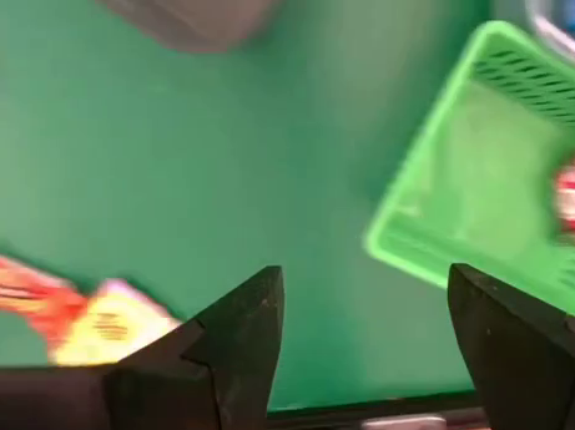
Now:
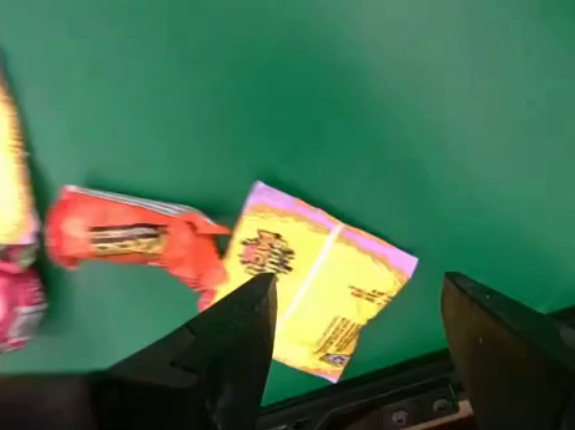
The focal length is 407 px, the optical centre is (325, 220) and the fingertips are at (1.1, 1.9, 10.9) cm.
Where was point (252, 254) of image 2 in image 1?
[97, 324]
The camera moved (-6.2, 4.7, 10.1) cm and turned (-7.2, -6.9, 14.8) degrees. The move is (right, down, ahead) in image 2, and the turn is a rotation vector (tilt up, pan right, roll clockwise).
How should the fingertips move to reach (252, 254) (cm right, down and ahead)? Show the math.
In image 1: (97, 324)
Lens distortion: small
With the camera's turn undone = (97, 324) rotated by (7.2, 6.9, -14.8) degrees = (187, 311)
Disparity in x = 187 - 252 = -65 px
Pixels from centre = 187 - 325 = -138 px
Depth = (focal length * move right - pixels from centre * move ahead) / disparity = (407 * (-6.2) - (-138) * 10.1) / (-65) = (-2523.4 - (-1393.8)) / (-65) = -1129.6 / (-65) = 17.4 cm
Right of the camera = (x - centre x) * depth / focal length = (252 - 325) * 17.4 / 407 = -3.1 cm
Down from the camera = (y - centre y) * depth / focal length = (254 - 220) * 17.4 / 407 = 1.5 cm
From the fingertips = (right, down, depth) - fingertips = (-3.1, 1.5, 17.4) - (1.1, 1.9, 10.9) = (-4.2, -0.4, 6.5) cm
Between the fingers? no
